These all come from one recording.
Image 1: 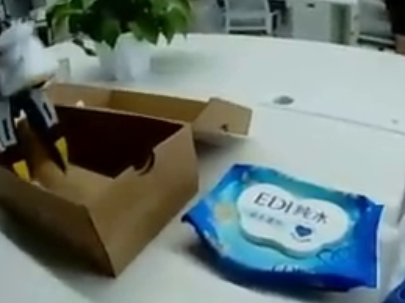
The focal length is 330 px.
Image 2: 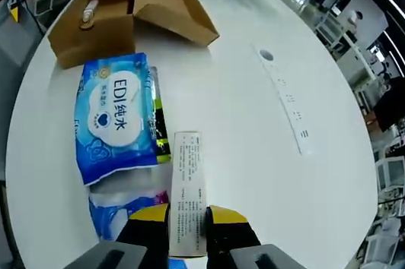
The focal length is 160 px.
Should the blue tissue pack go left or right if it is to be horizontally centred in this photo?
Right
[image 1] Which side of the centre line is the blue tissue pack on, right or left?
Right
